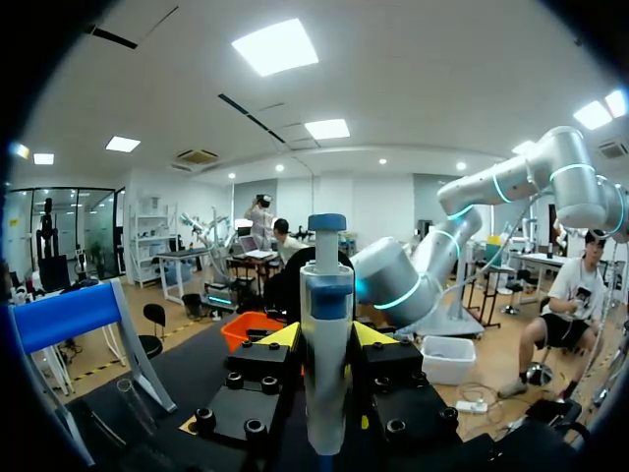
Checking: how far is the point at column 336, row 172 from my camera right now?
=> ~5.15 m
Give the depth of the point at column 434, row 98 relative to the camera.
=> ~1.74 m
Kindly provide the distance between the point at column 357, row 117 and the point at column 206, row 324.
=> ~3.31 m
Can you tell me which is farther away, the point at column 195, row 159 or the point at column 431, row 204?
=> the point at column 431, row 204
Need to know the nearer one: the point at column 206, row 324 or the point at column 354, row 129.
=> the point at column 206, row 324
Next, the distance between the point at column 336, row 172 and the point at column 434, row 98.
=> ~3.55 m
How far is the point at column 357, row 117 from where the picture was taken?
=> ~2.48 m
